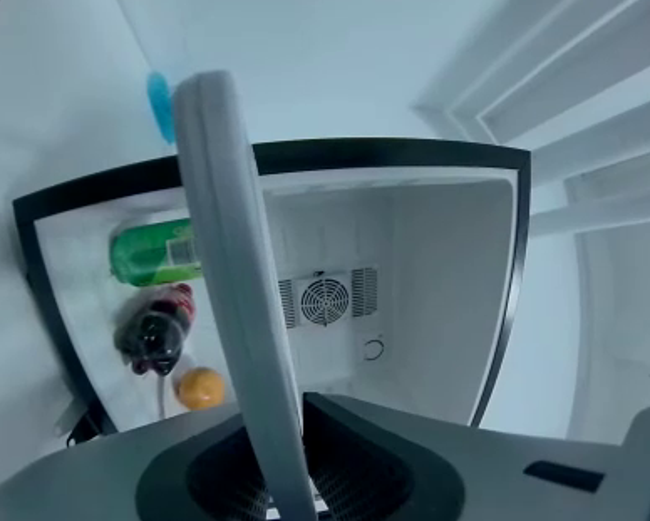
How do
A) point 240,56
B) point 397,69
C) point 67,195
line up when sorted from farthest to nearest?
point 397,69
point 240,56
point 67,195

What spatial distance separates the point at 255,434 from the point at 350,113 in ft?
2.98

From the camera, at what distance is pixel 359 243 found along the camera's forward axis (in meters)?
0.41

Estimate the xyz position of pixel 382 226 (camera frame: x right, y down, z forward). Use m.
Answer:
(0.095, -0.055, 0.413)

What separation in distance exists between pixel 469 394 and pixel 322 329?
0.814ft

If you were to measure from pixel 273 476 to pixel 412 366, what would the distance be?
405 millimetres

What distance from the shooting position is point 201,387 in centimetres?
29.0

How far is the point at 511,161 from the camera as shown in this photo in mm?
208

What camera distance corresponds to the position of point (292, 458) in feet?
0.21

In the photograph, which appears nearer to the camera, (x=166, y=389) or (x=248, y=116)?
(x=166, y=389)

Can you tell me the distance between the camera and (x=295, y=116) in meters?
0.75

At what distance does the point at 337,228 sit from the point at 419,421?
0.34m

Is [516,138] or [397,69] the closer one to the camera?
[397,69]

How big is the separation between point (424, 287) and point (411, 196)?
13.4 centimetres

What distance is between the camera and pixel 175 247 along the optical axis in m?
0.21

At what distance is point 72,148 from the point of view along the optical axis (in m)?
0.20

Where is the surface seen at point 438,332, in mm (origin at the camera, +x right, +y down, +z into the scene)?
(164, 102, 347)

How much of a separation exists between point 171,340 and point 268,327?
0.21m

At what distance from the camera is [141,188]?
0.14m

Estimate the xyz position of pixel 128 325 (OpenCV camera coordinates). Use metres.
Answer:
(-0.195, 0.065, 0.203)

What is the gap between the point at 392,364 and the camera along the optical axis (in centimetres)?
47.2

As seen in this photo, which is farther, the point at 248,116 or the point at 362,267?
the point at 248,116

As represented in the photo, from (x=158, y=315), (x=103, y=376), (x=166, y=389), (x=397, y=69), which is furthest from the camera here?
(x=397, y=69)
